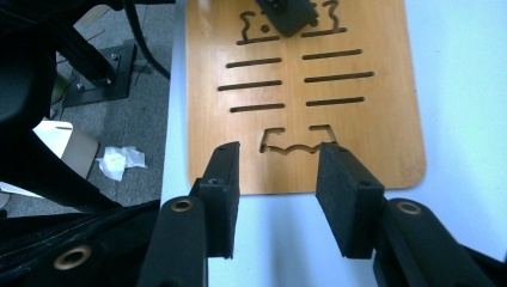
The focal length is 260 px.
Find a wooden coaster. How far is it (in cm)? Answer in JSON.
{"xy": [287, 93], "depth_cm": 16.3}
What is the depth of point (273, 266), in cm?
14.3
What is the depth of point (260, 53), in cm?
16.9
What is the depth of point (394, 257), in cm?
6.6
